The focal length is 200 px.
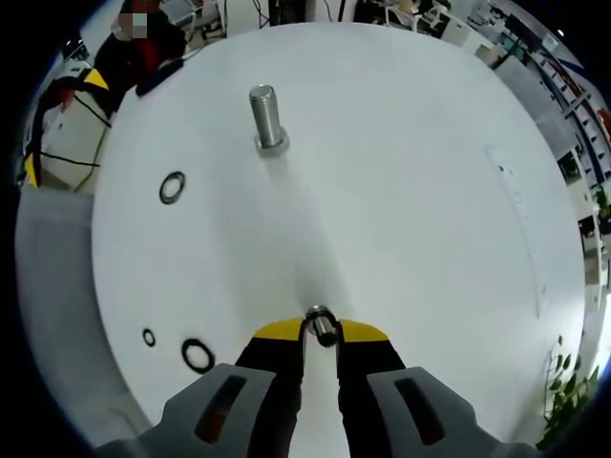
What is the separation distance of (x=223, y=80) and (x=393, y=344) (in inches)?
14.62

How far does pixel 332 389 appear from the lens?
0.431ft

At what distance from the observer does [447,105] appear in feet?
0.711

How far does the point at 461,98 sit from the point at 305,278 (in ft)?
1.313

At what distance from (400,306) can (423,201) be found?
0.100 m

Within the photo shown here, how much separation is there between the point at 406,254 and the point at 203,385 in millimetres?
166

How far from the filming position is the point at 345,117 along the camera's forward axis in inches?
7.54

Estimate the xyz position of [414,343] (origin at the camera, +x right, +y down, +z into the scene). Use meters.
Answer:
(0.089, 0.097, 0.142)

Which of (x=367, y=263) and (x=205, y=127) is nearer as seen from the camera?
(x=367, y=263)

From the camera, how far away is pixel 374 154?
181 millimetres

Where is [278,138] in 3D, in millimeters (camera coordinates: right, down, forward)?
(-30, -82, 161)

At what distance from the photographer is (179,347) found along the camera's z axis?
0.132m

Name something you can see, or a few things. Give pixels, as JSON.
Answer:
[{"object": "small upright bolt", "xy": [320, 323]}]

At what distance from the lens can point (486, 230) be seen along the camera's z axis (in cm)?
17.1

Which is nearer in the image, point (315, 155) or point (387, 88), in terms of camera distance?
point (315, 155)

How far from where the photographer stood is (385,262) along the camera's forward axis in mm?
158

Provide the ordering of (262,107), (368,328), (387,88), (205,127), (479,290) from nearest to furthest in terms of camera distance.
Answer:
(368,328)
(262,107)
(479,290)
(205,127)
(387,88)

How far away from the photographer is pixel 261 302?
147 mm
